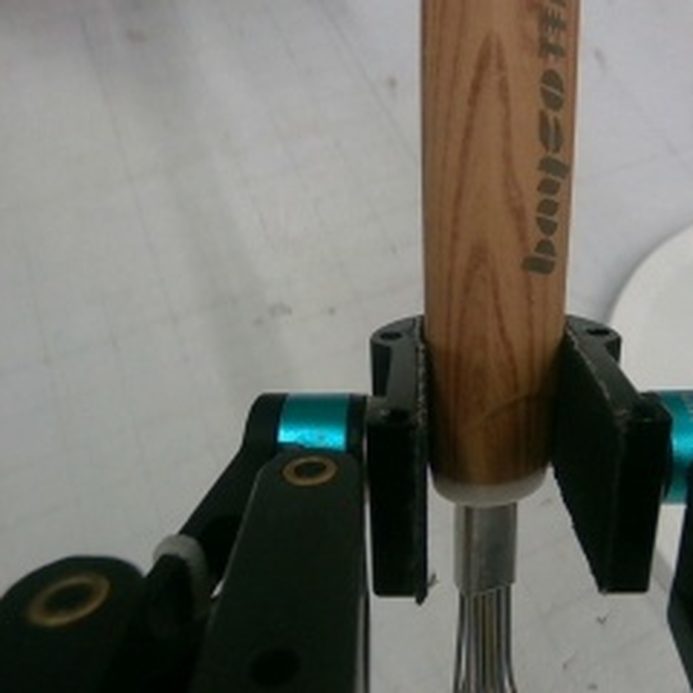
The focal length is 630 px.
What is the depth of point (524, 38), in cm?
8.4
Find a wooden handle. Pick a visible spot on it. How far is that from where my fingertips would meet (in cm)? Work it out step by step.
Where the fingertips would meet: pixel (473, 394), depth ≈ 11.2 cm
Wooden handle: pixel (498, 79), depth ≈ 8.5 cm
Ahead = object depth − fingertip depth = 8.5 − 11.2 = -2.7 cm
Right of the fingertips ≈ 0.1 cm
Down from the fingertips ≈ -4.5 cm
Straight-line distance = √(ahead² + right² + down²) = √((-2.7)² + 0.1² + (-4.5)²) = 5.2 cm
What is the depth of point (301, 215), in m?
0.28
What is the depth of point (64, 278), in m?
0.25
